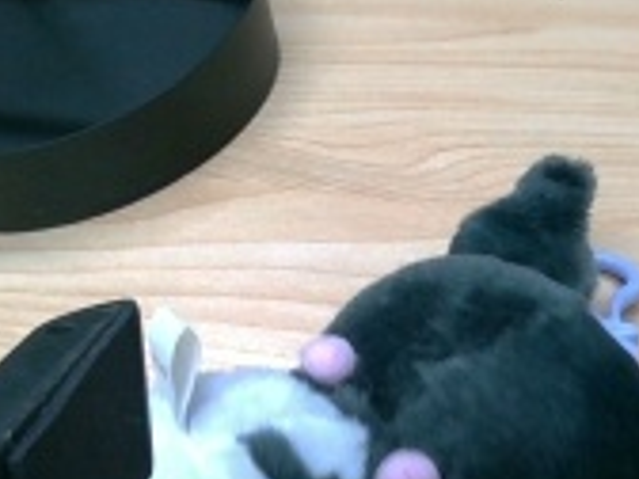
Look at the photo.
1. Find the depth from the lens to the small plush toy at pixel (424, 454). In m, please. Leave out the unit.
0.136
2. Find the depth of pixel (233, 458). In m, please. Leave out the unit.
0.139
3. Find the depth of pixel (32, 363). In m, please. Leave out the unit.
0.082
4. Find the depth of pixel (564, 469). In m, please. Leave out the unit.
0.135
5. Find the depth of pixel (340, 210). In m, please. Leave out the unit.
0.247
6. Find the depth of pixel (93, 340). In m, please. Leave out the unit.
0.087
